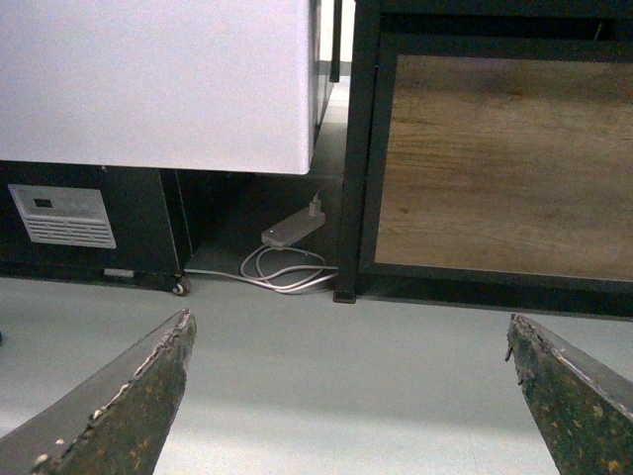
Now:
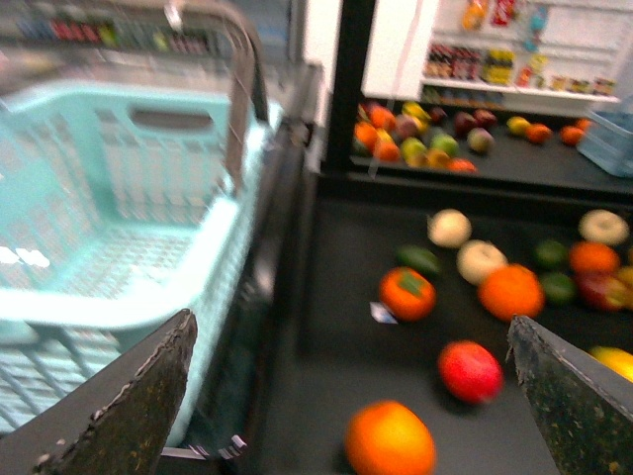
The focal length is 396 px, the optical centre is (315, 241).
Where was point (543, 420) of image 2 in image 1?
on the gripper
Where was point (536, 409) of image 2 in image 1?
on the gripper
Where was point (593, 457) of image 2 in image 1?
on the gripper
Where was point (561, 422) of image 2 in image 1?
on the gripper
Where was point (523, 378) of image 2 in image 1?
on the gripper
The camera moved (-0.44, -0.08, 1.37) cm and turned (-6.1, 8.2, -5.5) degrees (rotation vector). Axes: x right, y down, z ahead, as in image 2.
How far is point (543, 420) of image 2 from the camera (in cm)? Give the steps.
In image 1: it moves with the camera, so can't triangulate
Estimated depth ≈ 8.6 cm
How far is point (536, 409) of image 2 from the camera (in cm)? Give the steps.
In image 1: it moves with the camera, so can't triangulate
Estimated depth ≈ 8.9 cm
